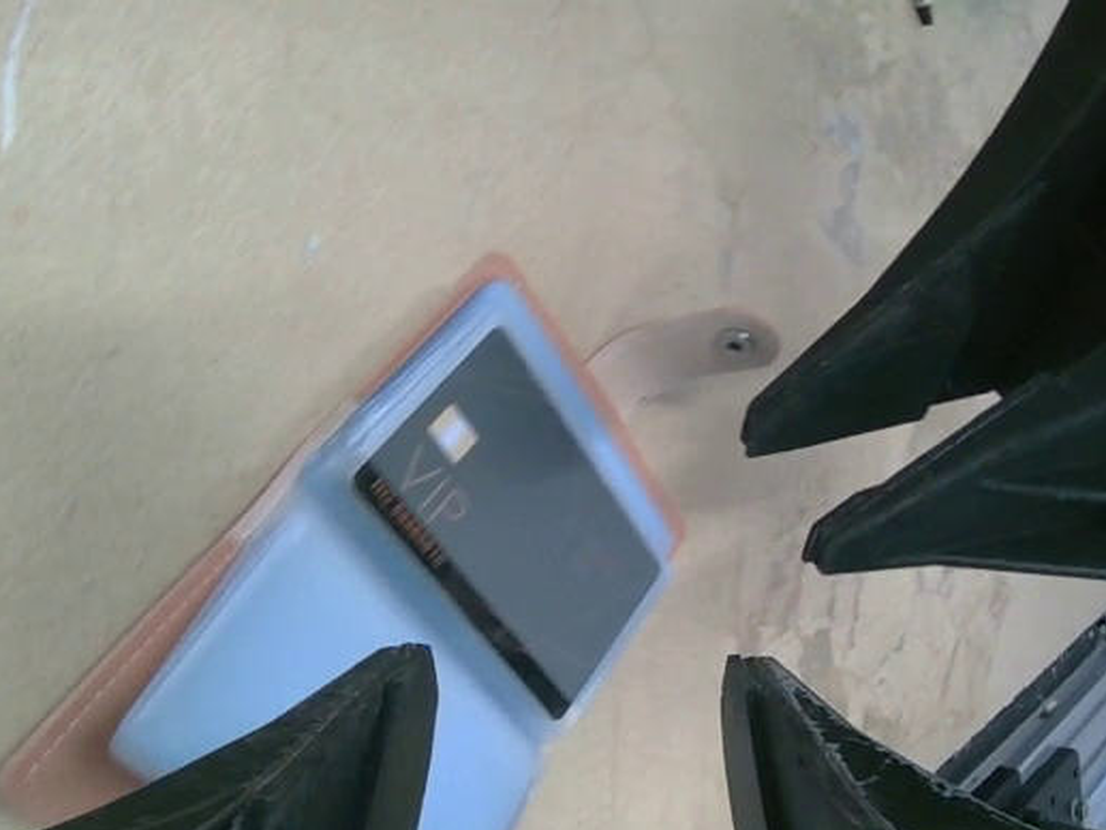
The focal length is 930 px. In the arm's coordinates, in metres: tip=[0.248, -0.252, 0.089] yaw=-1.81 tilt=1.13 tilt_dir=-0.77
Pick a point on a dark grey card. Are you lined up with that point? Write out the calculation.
Dark grey card: at (482, 486)
Going straight down, the gripper lands at: (328, 642)
Offset right in the image: about 0.030 m
Offset up in the image: about 0.035 m
Image right, in the arm's axes = (cos(yaw), sin(yaw)) = (cos(-1.81), sin(-1.81)) = (-0.237, -0.972)
Image up, in the arm's axes = (-sin(yaw), cos(yaw)) = (0.972, -0.237)
Move = offset right * image right + offset up * image up = 0.030 * (-0.237, -0.972) + 0.035 * (0.972, -0.237) = (0.027, -0.037) m
Goal = tip + move = (0.248, -0.252) + (0.027, -0.037) = (0.275, -0.289) m
Distance to move = sqrt(0.027^2 + (-0.037)^2) = 0.046 m
Lined up (within 0.02 m)? 0.046 >= 0.02, so no
